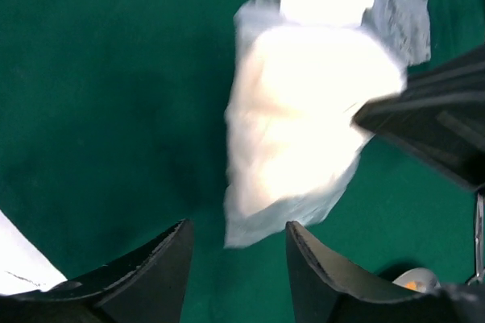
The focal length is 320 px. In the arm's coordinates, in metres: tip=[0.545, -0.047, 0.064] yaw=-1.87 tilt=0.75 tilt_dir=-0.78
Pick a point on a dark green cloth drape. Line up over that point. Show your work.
Dark green cloth drape: at (113, 81)
Spot straight below the gripper: (217, 206)
Offset right in the picture ≈ -0.050 m
Offset up in the picture ≈ 0.066 m
Picture right, in the arm's axes = (cos(yaw), sin(yaw)) = (cos(-1.87), sin(-1.87)) = (-0.295, -0.956)
Picture up, in the arm's axes = (-sin(yaw), cos(yaw)) = (0.956, -0.295)
Move = offset right · picture right + offset up · picture up = -0.050 · (-0.295, -0.956) + 0.066 · (0.956, -0.295) = (0.078, 0.028) m
Target = tip + move = (0.545, -0.047) + (0.078, 0.028) = (0.623, -0.019) m
Distance to move = √(0.078² + 0.028²) = 0.083 m
Already lined up (within 0.02 m)? 0.083 ≥ 0.02, so no
